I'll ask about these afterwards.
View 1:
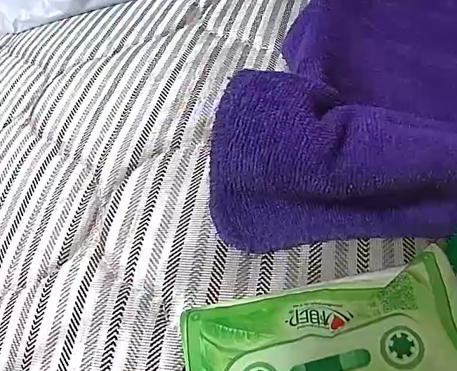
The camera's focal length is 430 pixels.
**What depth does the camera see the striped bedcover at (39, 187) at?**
182 millimetres

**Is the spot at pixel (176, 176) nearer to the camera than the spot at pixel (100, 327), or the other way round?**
the spot at pixel (100, 327)

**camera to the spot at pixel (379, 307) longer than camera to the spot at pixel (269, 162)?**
no

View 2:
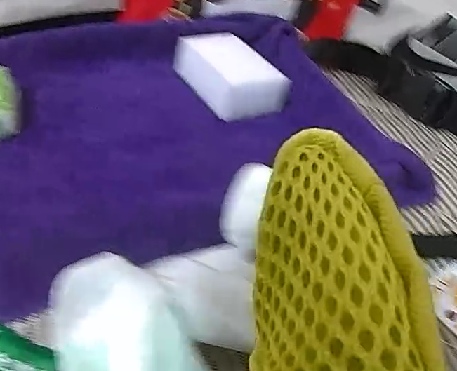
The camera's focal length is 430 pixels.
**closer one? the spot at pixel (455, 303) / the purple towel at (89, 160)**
the spot at pixel (455, 303)

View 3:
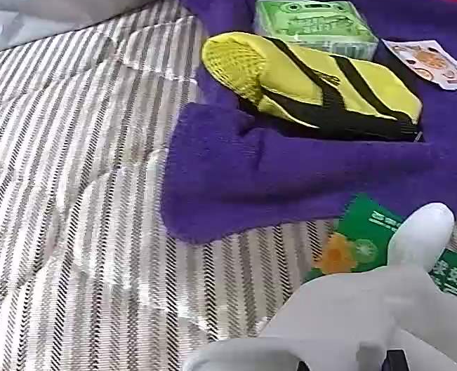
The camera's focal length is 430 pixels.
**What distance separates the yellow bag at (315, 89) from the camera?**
165 millimetres

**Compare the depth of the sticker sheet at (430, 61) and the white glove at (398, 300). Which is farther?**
the sticker sheet

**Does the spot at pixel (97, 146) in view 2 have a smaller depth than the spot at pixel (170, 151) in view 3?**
no

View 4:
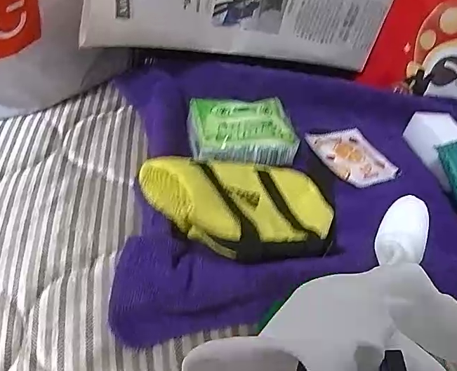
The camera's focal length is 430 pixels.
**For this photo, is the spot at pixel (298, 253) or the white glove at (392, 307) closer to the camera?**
the white glove at (392, 307)

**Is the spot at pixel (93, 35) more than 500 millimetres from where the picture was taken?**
no

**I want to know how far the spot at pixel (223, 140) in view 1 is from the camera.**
123 millimetres

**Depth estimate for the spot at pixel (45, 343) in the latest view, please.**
200 millimetres

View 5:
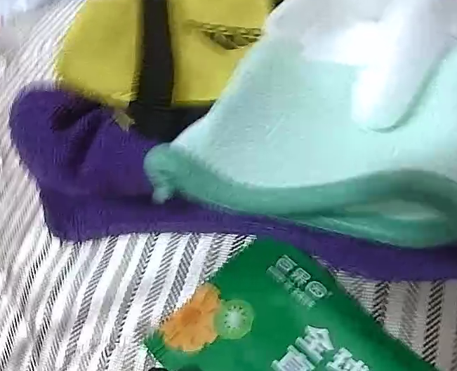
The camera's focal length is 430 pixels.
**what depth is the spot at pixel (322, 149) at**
84 millimetres

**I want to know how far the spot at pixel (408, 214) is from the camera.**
61 millimetres

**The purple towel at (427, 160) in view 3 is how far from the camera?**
180 millimetres

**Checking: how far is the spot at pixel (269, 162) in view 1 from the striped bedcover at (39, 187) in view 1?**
115 millimetres

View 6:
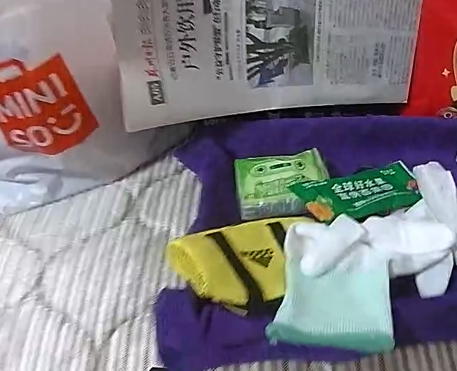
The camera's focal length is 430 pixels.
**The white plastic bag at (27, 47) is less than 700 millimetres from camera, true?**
yes

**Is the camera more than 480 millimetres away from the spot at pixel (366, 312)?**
no

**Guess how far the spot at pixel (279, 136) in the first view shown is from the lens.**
117 millimetres

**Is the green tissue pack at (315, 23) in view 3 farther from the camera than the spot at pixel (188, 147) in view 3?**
yes

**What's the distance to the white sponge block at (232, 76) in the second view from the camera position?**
297 millimetres

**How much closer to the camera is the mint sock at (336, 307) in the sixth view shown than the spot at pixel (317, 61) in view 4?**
147 millimetres

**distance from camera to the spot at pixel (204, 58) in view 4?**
352 millimetres

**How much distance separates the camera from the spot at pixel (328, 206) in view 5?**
67 millimetres

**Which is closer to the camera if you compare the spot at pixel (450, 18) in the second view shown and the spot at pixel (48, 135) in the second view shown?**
the spot at pixel (48, 135) in the second view shown

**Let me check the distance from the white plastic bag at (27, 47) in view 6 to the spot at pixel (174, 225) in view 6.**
190 millimetres

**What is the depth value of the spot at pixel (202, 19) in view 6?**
356 millimetres

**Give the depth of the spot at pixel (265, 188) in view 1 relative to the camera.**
128 millimetres

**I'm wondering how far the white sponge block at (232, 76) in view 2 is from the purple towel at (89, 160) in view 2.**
113 millimetres

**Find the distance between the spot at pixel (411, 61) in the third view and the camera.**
284 millimetres

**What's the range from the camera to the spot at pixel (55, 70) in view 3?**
274 millimetres

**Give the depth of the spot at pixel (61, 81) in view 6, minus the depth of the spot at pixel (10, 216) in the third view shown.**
117 millimetres

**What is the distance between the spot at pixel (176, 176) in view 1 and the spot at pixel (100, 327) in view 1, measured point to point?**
65 millimetres

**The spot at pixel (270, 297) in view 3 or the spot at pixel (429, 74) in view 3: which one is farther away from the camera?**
the spot at pixel (429, 74) in view 3

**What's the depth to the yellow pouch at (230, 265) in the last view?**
250 millimetres

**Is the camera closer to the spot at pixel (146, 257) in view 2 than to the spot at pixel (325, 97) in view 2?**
yes

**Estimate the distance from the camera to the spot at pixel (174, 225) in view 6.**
365 millimetres

